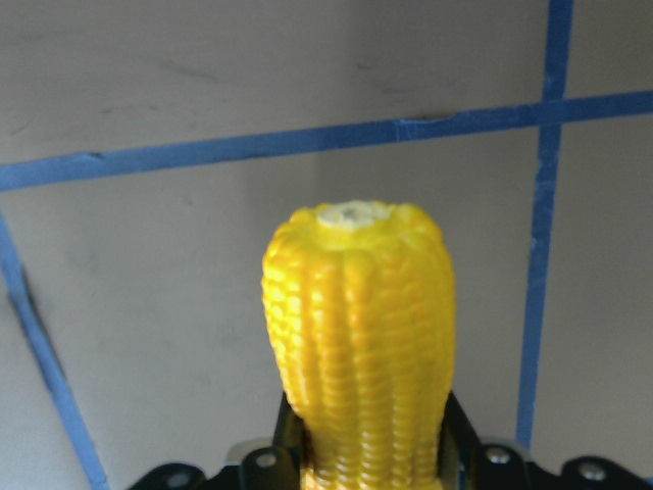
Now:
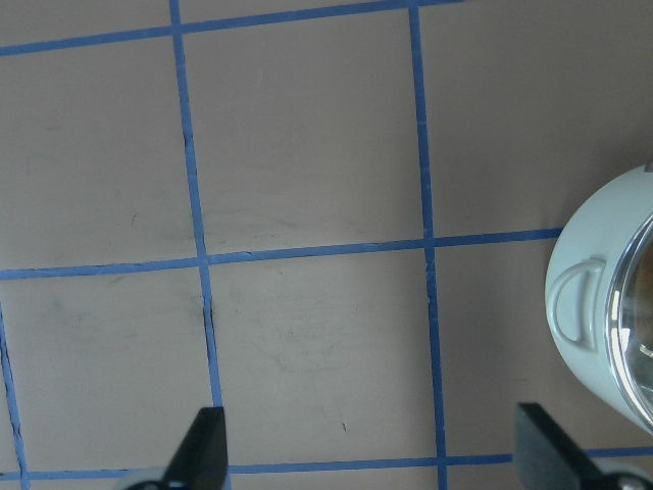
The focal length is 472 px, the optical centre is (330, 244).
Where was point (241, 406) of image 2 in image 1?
[141, 465]
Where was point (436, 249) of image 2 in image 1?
[565, 128]
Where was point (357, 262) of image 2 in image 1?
[379, 168]
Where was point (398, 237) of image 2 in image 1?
[481, 100]
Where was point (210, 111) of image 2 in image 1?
out of view
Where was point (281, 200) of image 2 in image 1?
[166, 1]
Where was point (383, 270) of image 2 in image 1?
[438, 182]
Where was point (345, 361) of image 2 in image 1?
hidden
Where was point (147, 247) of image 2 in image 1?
out of view
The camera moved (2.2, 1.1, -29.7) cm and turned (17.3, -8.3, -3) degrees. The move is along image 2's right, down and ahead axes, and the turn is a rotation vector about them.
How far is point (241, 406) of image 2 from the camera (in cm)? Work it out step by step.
Same point in image 1: (141, 465)
Lens distortion: small
Without the rotation = (141, 465) rotated by (-17.3, 8.3, 3) degrees = (169, 644)
Parallax in y = 644 - 406 = 238 px
Pixels from centre = 644 - 244 = 400 px
Depth = (focal length · move down - pixels from centre · move ahead) / parallax = (472 · 1.1 - 400 · (-29.7)) / 238 = (519.2 - (-11880)) / 238 = 12399.2 / 238 = 52.1 cm
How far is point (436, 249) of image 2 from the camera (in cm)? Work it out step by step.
Same point in image 1: (565, 128)
Lens distortion: small
Without the rotation = (565, 128) rotated by (-17.3, 8.3, 3) degrees = (653, 284)
Parallax in x = 653 - 436 = 217 px
Pixels from centre = 653 - 330 = 323 px
Depth = (focal length · move right - pixels from centre · move ahead) / parallax = (472 · 2.2 - 323 · (-29.7)) / 217 = (1038.4 - (-9593.1)) / 217 = 10631.5 / 217 = 49.0 cm
